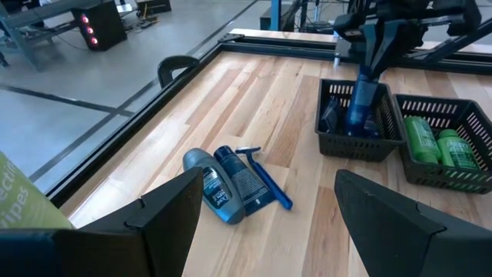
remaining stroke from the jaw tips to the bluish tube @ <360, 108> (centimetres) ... 25.6
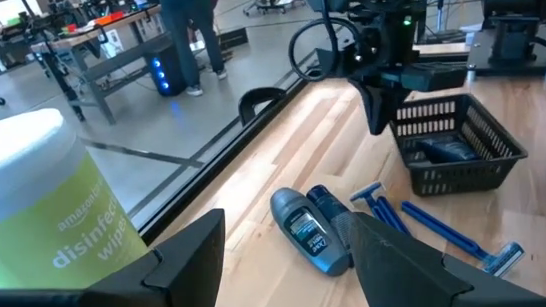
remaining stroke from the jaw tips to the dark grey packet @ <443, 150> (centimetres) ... 27.9
